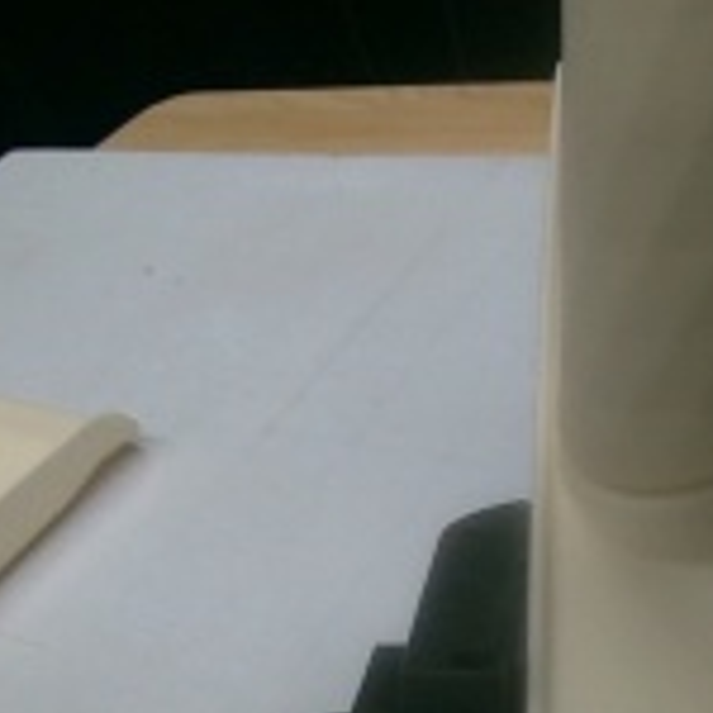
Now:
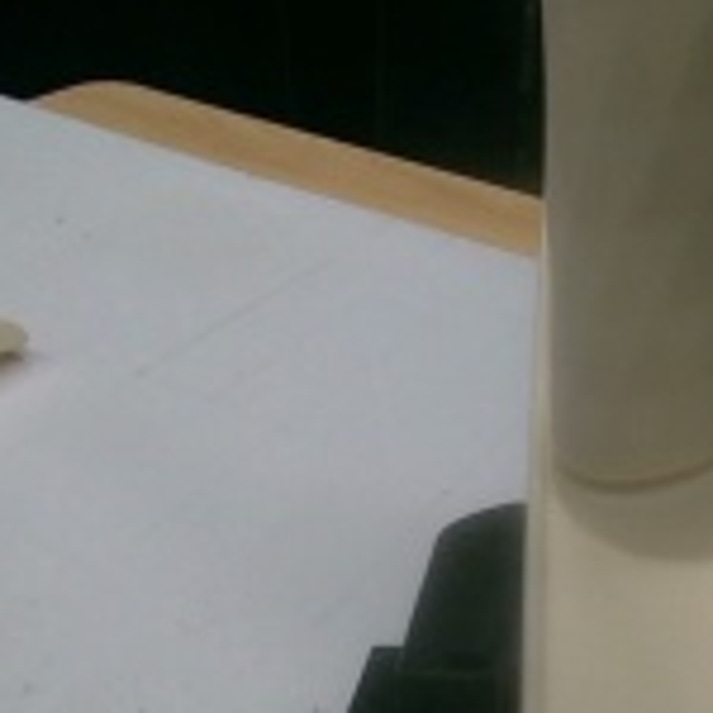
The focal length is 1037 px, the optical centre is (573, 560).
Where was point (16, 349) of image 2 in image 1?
[131, 439]
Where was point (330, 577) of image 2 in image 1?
hidden
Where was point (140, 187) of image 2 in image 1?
[223, 207]
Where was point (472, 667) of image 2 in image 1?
on the gripper
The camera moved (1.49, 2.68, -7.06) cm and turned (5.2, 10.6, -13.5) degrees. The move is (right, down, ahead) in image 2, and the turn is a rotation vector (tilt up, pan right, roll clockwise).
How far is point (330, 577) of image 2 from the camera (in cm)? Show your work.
Same point in image 1: hidden, so can't triangulate
Depth by eye ≈ 27.8 cm
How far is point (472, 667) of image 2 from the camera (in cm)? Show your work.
Same point in image 1: it moves with the camera, so can't triangulate
Depth by eye ≈ 8.2 cm
